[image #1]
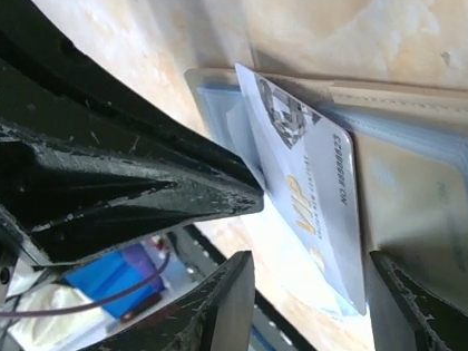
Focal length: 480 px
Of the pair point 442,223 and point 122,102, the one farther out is point 122,102.
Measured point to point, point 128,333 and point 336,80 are 76 mm apart.
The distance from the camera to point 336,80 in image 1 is 122 mm.
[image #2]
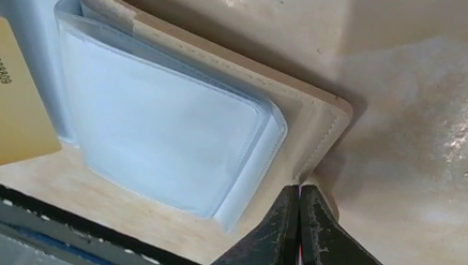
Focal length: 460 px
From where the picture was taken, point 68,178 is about 276 mm away.
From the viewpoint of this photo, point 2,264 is 729 mm away.
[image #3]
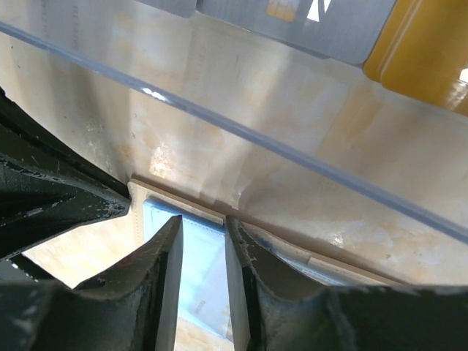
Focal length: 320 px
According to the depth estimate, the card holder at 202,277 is 183 mm from the camera.
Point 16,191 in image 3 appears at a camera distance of 127 mm.
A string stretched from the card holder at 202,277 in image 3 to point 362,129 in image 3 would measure 122 mm.
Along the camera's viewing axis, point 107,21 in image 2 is 123 mm out.
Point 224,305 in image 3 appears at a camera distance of 190 mm.
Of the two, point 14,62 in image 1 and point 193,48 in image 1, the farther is point 193,48 in image 1.
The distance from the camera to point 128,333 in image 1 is 89 mm.
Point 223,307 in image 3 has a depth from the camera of 192 mm.
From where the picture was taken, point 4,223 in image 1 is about 167 mm away.
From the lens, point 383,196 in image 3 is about 119 mm away.
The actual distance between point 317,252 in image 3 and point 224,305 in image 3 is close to 75 mm.
